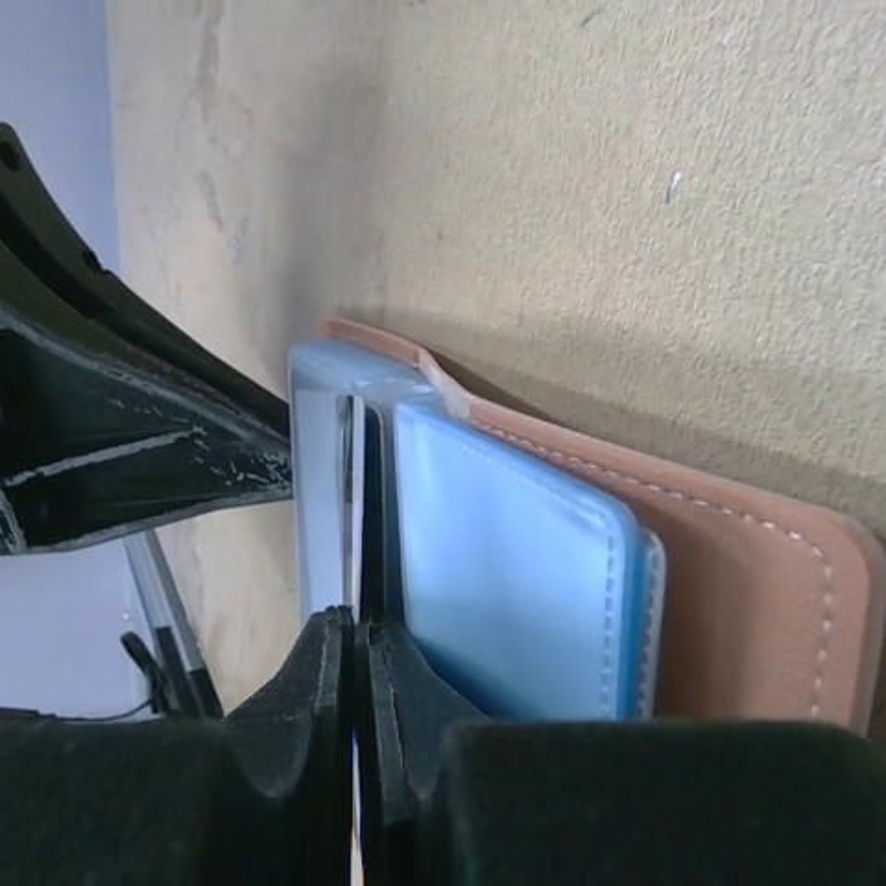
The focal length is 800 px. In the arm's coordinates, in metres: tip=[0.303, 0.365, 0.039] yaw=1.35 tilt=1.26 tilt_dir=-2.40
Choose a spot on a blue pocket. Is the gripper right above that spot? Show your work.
Blue pocket: pixel (514, 573)
Spot straight below the gripper: (483, 629)
Offset right in the image ≈ 0.041 m
Offset up in the image ≈ 0.026 m
Image right, in the arm's axes = (cos(yaw), sin(yaw)) = (cos(1.35), sin(1.35)) = (0.219, 0.976)
Image up, in the arm's axes = (-sin(yaw), cos(yaw)) = (-0.976, 0.219)
Move = offset right × image right + offset up × image up = 0.041 × (0.219, 0.976) + 0.026 × (-0.976, 0.219) = (-0.016, 0.046) m
New position = tip + move = (0.303, 0.365) + (-0.016, 0.046) = (0.287, 0.411) m
Length of the move = √((-0.016)² + 0.046²) = 0.049 m
Lined up (within 0.02 m)? 0.049 ≥ 0.02, so no
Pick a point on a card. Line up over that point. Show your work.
Card: pixel (357, 488)
Spot straight below the gripper: (483, 629)
Offset right in the image ≈ -0.003 m
Offset up in the image ≈ 0.030 m
Image right, in the arm's axes = (cos(yaw), sin(yaw)) = (cos(1.35), sin(1.35)) = (0.219, 0.976)
Image up, in the arm's axes = (-sin(yaw), cos(yaw)) = (-0.976, 0.219)
Move = offset right × image right + offset up × image up = -0.003 × (0.219, 0.976) + 0.030 × (-0.976, 0.219) = (-0.030, 0.004) m
New position = tip + move = (0.303, 0.365) + (-0.030, 0.004) = (0.273, 0.369) m
Length of the move = √((-0.030)² + 0.004²) = 0.030 m
Lined up to begin with (within 0.02 m)? 0.030 ≥ 0.02, so no
